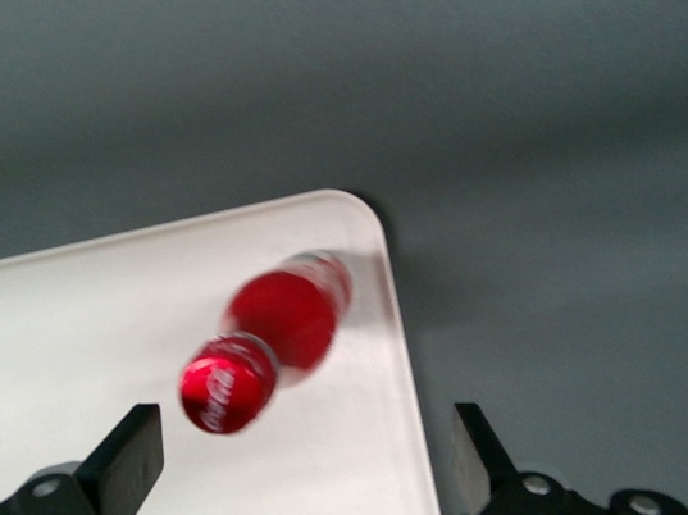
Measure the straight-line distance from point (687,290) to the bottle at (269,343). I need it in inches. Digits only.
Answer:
11.0
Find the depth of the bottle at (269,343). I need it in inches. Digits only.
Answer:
7.4
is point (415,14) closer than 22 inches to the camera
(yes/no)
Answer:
Yes
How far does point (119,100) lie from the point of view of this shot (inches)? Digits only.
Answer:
12.7
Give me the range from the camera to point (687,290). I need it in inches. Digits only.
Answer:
12.5
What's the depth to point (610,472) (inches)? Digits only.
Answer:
13.0
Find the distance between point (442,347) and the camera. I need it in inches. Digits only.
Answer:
13.0
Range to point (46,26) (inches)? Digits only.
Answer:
12.6
